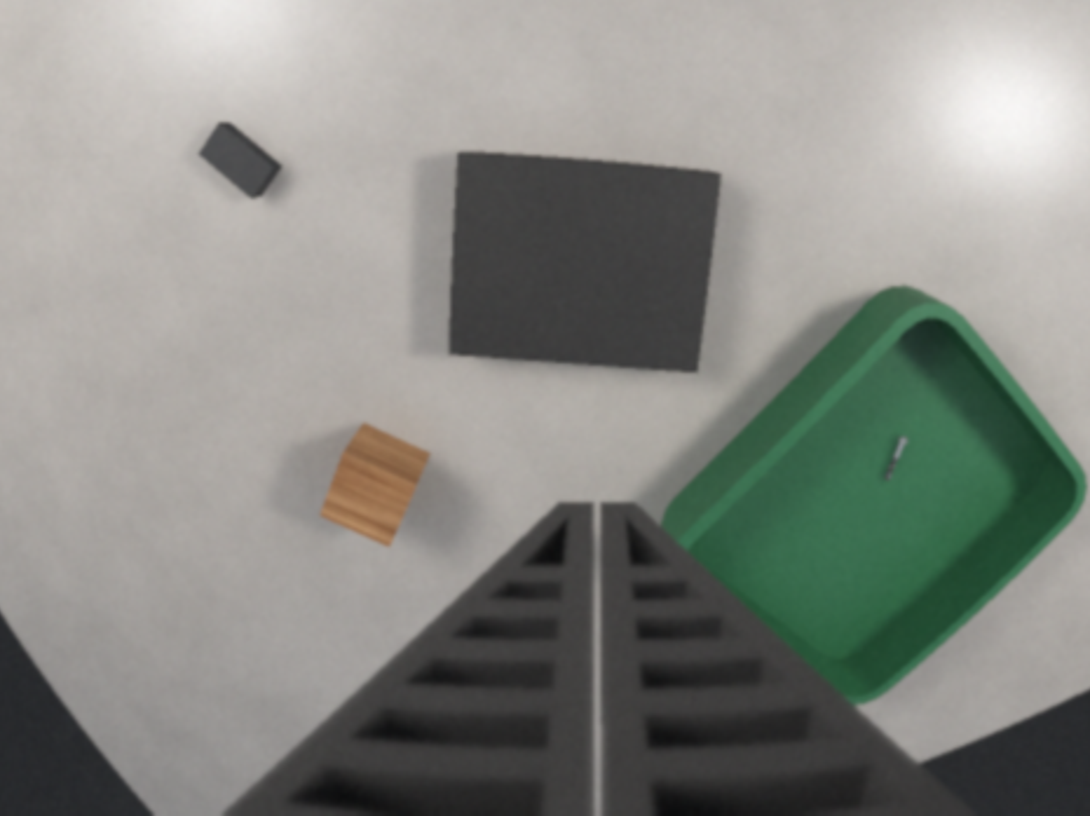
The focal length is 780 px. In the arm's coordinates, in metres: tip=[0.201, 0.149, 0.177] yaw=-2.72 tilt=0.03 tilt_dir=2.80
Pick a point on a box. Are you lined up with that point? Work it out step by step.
Box: at (580, 261)
Spot straight below the gripper: (586, 257)
Error right in the image ≈ -0.003 m
Error up in the image ≈ -0.002 m
Image right, in the arm's axes = (cos(yaw), sin(yaw)) = (cos(-2.72), sin(-2.72)) = (-0.912, -0.409)
Image up, in the arm's axes = (-sin(yaw), cos(yaw)) = (0.409, -0.912)
Move = error right × image right + error up × image up = -0.003 × (-0.912, -0.409) + (-0.002) × (0.409, -0.912) = (0.002, 0.003) m
New position = tip + move = (0.201, 0.149) + (0.002, 0.003) = (0.203, 0.152) m
Length of the move = √(0.002² + 0.003²) = 0.004 m
Lined up (within 0.02 m)? 0.004 < 0.02, so yes
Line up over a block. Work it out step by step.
Block: at (373, 484)
Spot straight below the gripper: (586, 257)
Error right in the image ≈ -0.103 m
Error up in the image ≈ -0.105 m
Image right, in the arm's axes = (cos(yaw), sin(yaw)) = (cos(-2.72), sin(-2.72)) = (-0.912, -0.409)
Image up, in the arm's axes = (-sin(yaw), cos(yaw)) = (0.409, -0.912)
Move = error right × image right + error up × image up = -0.103 × (-0.912, -0.409) + (-0.105) × (0.409, -0.912) = (0.051, 0.138) m
New position = tip + move = (0.201, 0.149) + (0.051, 0.138) = (0.252, 0.287) m
Length of the move = √(0.051² + 0.138²) = 0.147 m
Lined up already (within 0.02 m)? 0.147 ≥ 0.02, so no
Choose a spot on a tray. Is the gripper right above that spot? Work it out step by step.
Tray: at (866, 533)
Spot straight below the gripper: (586, 257)
Error right in the image ≈ 0.159 m
Error up in the image ≈ -0.157 m
Image right, in the arm's axes = (cos(yaw), sin(yaw)) = (cos(-2.72), sin(-2.72)) = (-0.912, -0.409)
Image up, in the arm's axes = (-sin(yaw), cos(yaw)) = (0.409, -0.912)
Move = error right × image right + error up × image up = 0.159 × (-0.912, -0.409) + (-0.157) × (0.409, -0.912) = (-0.209, 0.078) m
New position = tip + move = (0.201, 0.149) + (-0.209, 0.078) = (-0.008, 0.227) m
Length of the move = √((-0.209)² + 0.078²) = 0.223 m
Lined up (within 0.02 m)? 0.223 ≥ 0.02, so no
